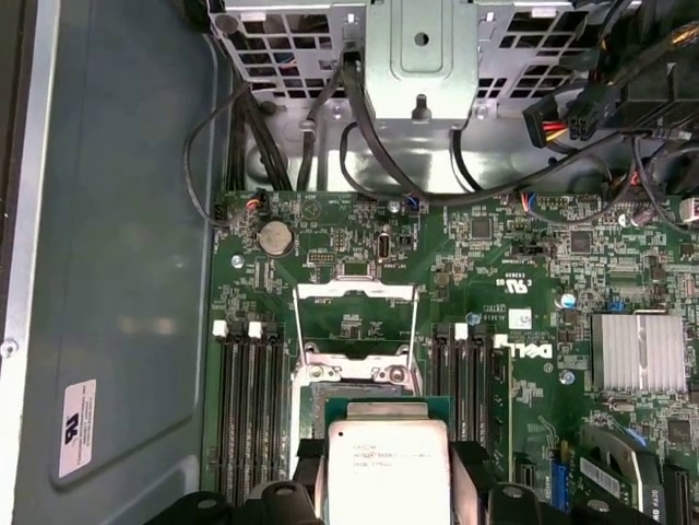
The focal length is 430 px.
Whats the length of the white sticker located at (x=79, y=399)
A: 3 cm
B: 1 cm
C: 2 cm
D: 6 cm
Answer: A
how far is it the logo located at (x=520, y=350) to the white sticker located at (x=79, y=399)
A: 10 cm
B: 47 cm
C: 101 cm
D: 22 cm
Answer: D
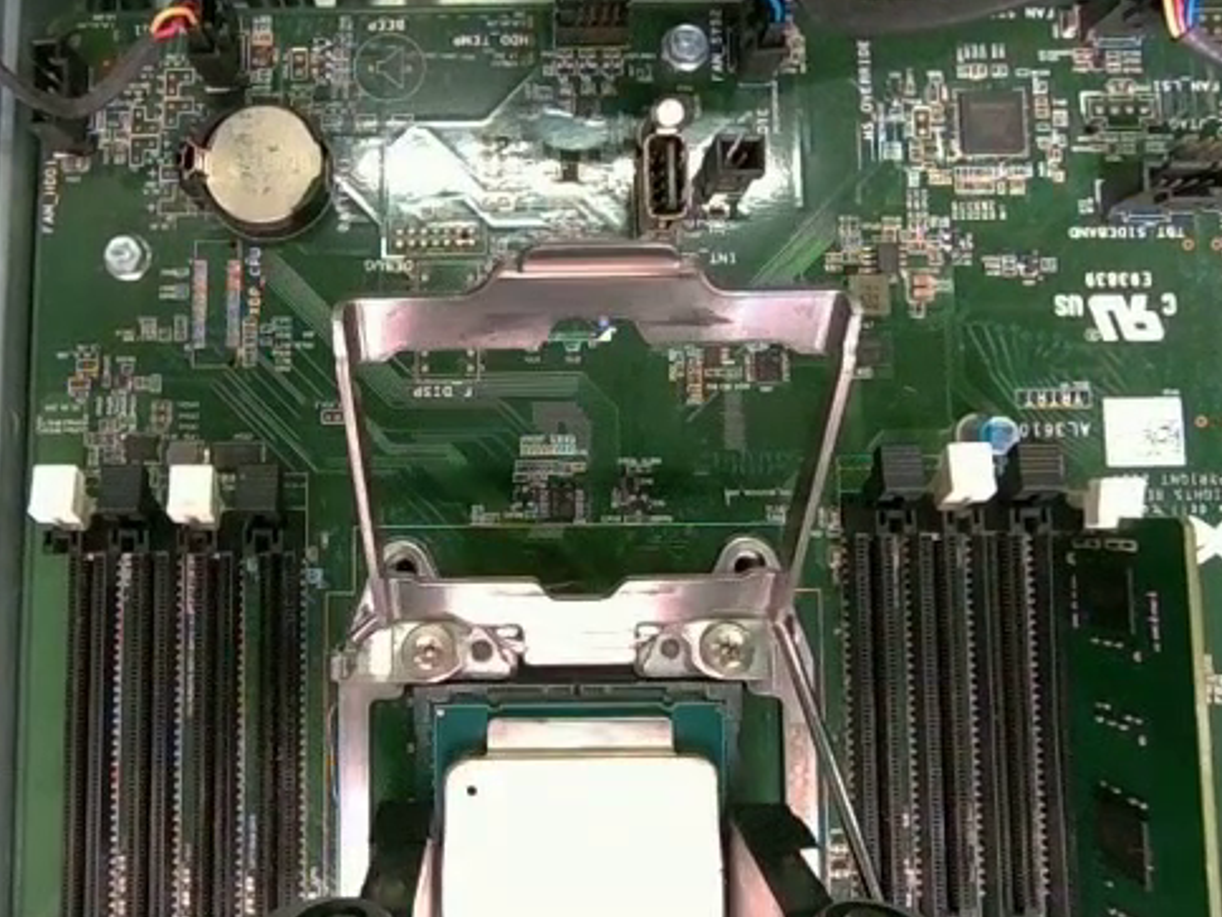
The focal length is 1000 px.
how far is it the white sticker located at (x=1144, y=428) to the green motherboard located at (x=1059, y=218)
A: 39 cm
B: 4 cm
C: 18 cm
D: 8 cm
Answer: B
